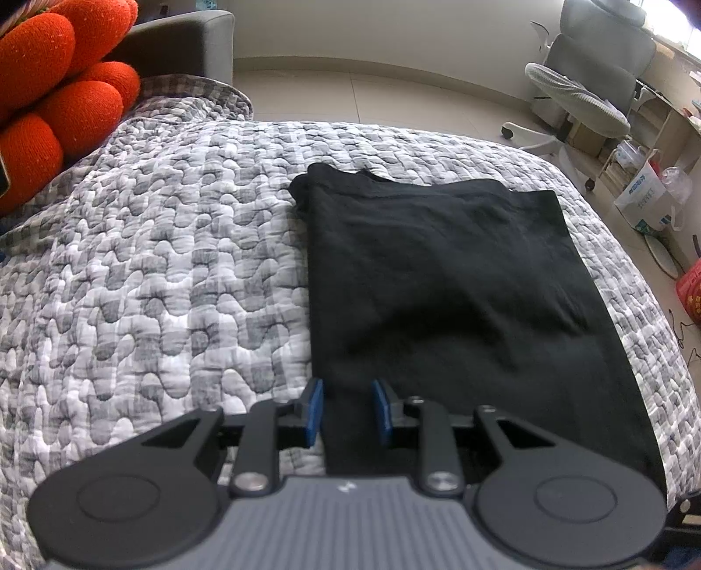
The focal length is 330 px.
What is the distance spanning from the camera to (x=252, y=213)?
0.235m

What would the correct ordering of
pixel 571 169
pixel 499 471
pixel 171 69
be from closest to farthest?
pixel 499 471 → pixel 171 69 → pixel 571 169

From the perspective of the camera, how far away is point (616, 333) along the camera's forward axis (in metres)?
0.203

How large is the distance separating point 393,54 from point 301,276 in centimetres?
203.6

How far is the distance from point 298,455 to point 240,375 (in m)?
0.052

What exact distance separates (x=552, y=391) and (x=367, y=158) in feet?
0.849

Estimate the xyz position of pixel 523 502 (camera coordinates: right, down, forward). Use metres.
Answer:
(0.034, 0.037, 0.048)

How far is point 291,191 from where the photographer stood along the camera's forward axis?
0.234 meters

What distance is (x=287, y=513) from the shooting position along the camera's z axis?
0.049m

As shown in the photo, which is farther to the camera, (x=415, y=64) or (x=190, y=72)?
(x=415, y=64)

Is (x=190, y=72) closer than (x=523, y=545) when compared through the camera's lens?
No

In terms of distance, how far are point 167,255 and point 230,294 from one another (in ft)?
0.193

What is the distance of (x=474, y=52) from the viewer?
4.801 feet

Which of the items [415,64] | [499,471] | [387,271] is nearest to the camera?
[499,471]

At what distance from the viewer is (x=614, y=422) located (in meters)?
0.165

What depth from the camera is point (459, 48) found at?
1.454 meters

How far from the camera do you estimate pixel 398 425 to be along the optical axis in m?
0.101

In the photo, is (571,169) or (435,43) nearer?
(571,169)

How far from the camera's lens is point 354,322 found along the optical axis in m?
0.181

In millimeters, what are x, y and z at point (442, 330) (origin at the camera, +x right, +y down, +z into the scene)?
(55, 13, 184)

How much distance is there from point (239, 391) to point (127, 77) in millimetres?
479

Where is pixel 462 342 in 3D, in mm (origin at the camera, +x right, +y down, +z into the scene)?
(68, 20, 182)

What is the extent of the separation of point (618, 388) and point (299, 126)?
15.94 inches
